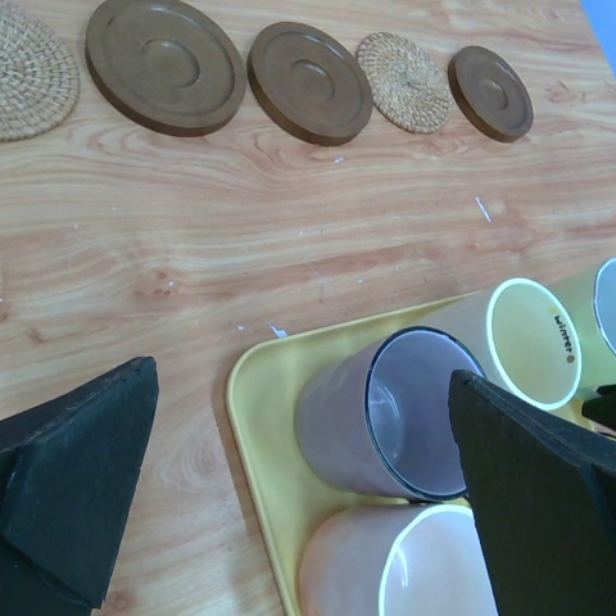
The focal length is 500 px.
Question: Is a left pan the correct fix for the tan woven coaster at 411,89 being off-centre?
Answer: No.

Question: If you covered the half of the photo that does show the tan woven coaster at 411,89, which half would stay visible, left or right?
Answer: Left.

